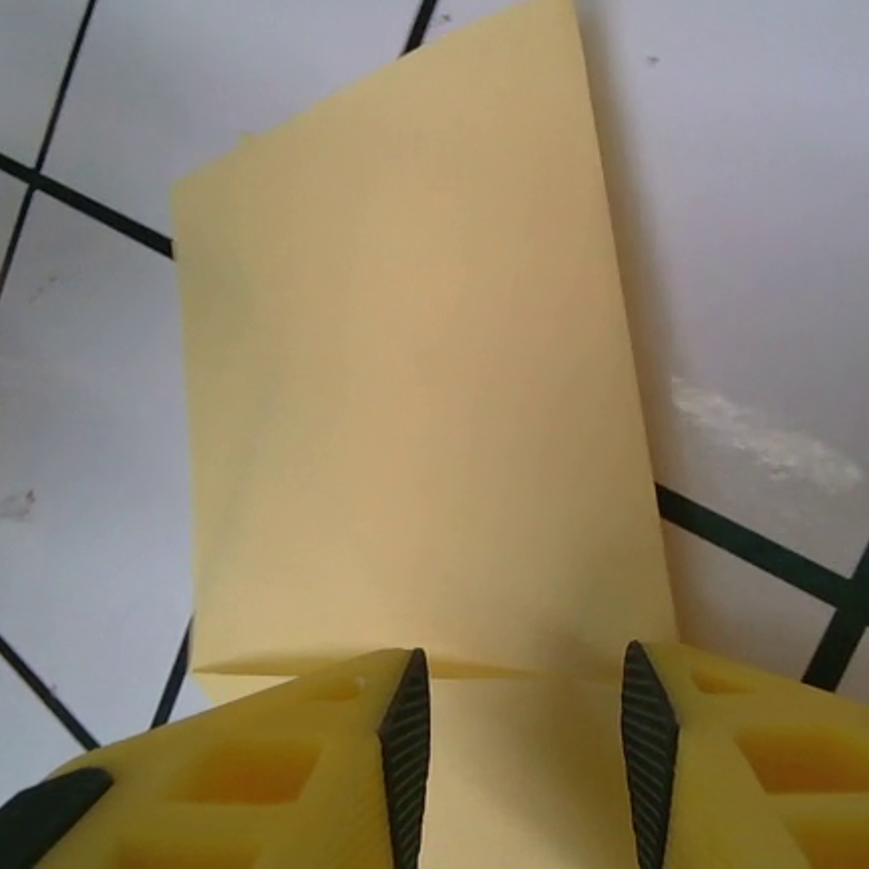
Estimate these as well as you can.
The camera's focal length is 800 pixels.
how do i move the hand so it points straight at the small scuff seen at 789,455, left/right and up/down Right by 3.4 centimetres, up by 2.0 centimetres
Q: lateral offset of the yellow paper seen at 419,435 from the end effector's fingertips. Left by 1.7 centimetres
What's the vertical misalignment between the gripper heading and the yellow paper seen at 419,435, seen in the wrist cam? Up by 1.0 centimetres
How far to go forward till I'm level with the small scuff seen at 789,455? 2.0 centimetres
